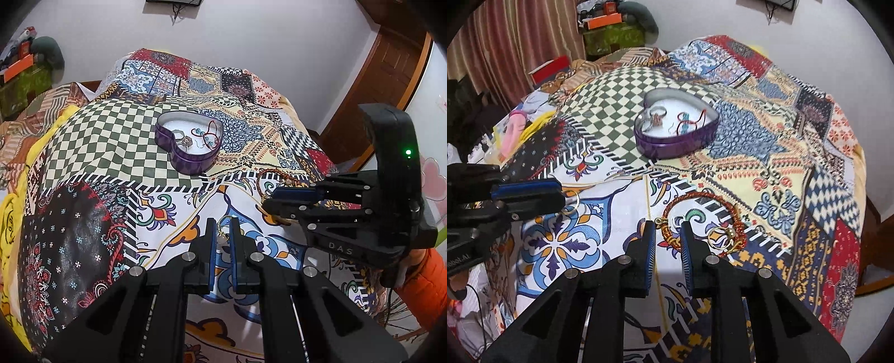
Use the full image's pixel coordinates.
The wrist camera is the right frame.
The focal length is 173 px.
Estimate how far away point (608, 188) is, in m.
0.144
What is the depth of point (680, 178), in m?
0.148
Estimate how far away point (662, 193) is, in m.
0.138
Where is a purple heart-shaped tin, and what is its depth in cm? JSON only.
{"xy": [670, 145], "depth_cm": 17.6}
